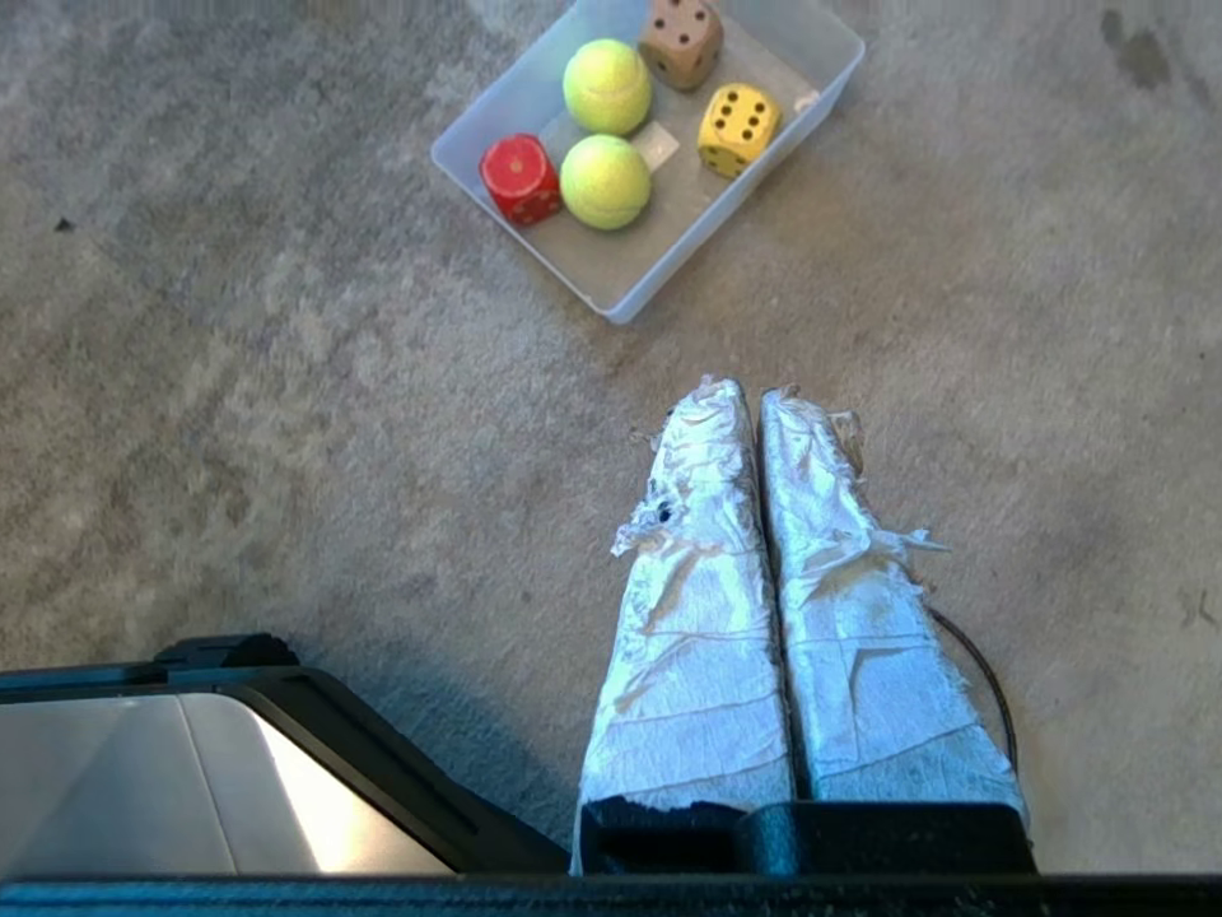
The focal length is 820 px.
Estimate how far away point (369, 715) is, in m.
0.437
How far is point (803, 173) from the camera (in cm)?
63.8
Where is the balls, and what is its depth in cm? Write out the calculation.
Position in the image: (606, 87)
Endpoints: (563, 79), (652, 94)
Span in pixels = sqrt((652 - 563)**2 + (94 - 79)**2) = 90 px
Real span ~ 6.6 cm
Distance = focal length * real span / span in pixels = 820 * 6.6 / 90 = 60.1 cm
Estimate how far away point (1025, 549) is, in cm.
60.6
